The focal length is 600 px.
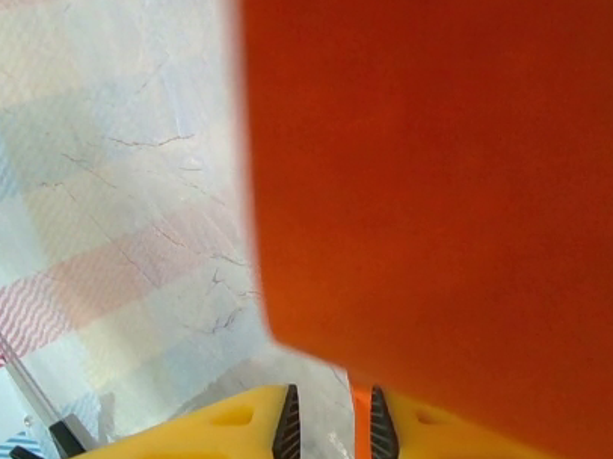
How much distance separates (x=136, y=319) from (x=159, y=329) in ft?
0.06

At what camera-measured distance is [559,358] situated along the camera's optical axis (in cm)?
6.1

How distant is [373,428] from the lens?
89 millimetres

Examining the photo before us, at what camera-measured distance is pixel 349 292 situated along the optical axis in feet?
0.28

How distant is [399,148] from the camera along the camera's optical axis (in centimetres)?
6.6

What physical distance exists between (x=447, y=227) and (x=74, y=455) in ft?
1.45

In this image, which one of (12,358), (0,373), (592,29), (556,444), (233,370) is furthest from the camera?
(0,373)

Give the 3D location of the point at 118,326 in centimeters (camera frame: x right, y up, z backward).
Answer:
(-6.7, -3.4, -21.5)

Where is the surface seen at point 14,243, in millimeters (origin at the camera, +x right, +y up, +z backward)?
(-151, -7, -313)

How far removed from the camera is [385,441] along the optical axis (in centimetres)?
7.5

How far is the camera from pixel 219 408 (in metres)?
0.08

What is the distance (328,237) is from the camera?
8.4 centimetres

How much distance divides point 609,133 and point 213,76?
0.07 metres

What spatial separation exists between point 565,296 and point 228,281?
0.08 metres

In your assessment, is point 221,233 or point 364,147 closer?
point 364,147

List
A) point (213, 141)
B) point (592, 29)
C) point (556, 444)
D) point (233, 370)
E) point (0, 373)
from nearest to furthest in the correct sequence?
point (592, 29) < point (556, 444) < point (213, 141) < point (233, 370) < point (0, 373)

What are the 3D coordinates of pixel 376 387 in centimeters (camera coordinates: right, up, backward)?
(1.0, -2.3, -8.8)

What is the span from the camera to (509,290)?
62 mm

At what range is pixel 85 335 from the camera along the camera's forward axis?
26.6cm

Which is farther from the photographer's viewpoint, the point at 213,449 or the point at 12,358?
the point at 12,358

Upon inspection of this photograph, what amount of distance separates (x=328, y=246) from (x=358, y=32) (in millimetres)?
32

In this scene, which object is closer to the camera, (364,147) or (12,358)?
(364,147)

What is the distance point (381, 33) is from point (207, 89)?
0.153 feet
